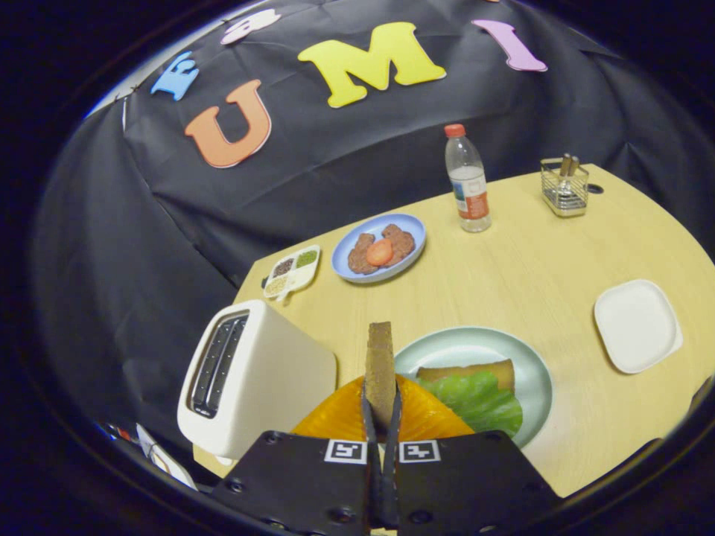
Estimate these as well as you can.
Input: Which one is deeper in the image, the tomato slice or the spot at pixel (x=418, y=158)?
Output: The spot at pixel (x=418, y=158).
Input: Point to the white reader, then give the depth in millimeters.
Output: I can't see the white reader here.
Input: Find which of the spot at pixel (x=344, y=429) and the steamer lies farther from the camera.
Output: I can't find the steamer in this picture.
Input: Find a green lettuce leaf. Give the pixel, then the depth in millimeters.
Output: (x=480, y=400), 174 millimeters
